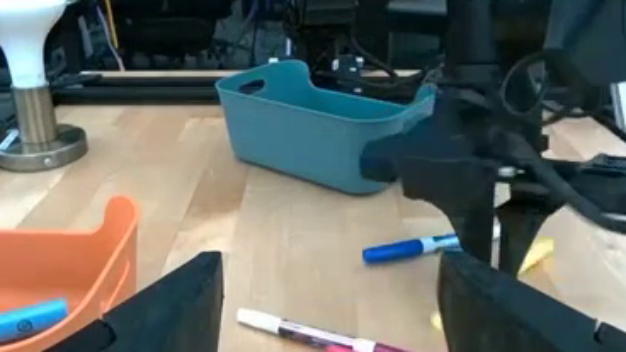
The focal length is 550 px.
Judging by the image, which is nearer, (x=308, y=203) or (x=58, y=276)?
(x=58, y=276)

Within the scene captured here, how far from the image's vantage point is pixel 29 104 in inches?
22.08

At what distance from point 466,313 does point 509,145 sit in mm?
238

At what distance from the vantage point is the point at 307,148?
1.704ft

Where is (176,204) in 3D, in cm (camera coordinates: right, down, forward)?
(-12.6, 2.6, 49.7)

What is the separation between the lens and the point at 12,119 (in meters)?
0.61

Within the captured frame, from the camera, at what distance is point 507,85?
0.974ft

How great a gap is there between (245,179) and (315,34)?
9.61 inches

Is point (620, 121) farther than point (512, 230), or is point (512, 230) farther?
point (620, 121)

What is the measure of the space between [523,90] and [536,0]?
45 millimetres

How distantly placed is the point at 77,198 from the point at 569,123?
59.5 centimetres

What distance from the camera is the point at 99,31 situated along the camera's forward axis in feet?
8.39

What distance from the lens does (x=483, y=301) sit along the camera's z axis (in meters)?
0.09

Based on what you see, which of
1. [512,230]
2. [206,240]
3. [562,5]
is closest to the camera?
[562,5]

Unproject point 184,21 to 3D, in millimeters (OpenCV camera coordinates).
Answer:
(-723, -867, 3058)

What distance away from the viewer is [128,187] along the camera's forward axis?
0.53 m

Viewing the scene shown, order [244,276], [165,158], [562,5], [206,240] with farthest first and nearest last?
[165,158] > [206,240] > [244,276] > [562,5]

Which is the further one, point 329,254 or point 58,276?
point 329,254

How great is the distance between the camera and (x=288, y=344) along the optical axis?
1.113 ft

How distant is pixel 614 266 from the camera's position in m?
0.42

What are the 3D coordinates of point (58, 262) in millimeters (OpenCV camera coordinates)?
(-170, 58, 357)

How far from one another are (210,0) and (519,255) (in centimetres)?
302.0

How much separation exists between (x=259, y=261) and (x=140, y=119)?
36.4cm
